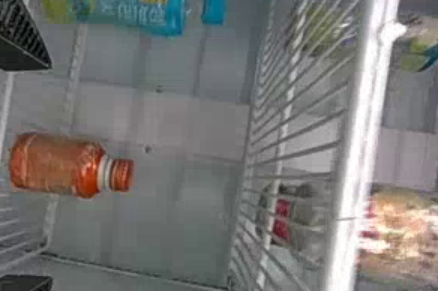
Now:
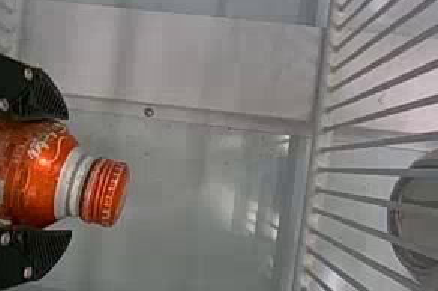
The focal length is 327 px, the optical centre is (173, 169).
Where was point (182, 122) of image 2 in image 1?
[168, 157]
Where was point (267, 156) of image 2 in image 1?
[217, 180]
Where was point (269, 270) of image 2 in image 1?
[216, 248]
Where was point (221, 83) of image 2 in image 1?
[191, 136]
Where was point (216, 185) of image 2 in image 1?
[187, 195]
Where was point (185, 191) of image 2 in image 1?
[168, 198]
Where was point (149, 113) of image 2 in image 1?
[149, 151]
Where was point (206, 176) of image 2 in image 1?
[181, 190]
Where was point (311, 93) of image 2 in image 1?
[243, 144]
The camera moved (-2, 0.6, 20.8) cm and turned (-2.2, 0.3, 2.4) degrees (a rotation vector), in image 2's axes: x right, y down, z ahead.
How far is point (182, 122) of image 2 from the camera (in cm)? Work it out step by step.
Match in image 1: (168, 157)
Lens distortion: small
Corrected for the turn = (168, 157) rotated by (2.2, -0.3, -2.4) degrees = (166, 145)
Disparity in y = 145 - 122 = 23 px
Pixels from centre = 145 - 169 = -24 px
Depth = (focal length * move down - pixels from centre * move ahead) / disparity = (327 * 0.6 - (-24) * 20.8) / 23 = (196.2 - (-499.2)) / 23 = 695.4 / 23 = 30.2 cm
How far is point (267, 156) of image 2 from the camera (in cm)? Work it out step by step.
Match in image 1: (217, 180)
Lens distortion: small
Corrected for the turn = (217, 180) rotated by (2.2, -0.3, -2.4) degrees = (215, 166)
Disparity in x = 215 - 267 = -52 px
Pixels from centre = 215 - 173 = 42 px
Depth = (focal length * move right - pixels from centre * move ahead) / disparity = (327 * (-2) - 42 * 20.8) / (-52) = (-654 - 873.6) / (-52) = -1527.6 / (-52) = 29.4 cm
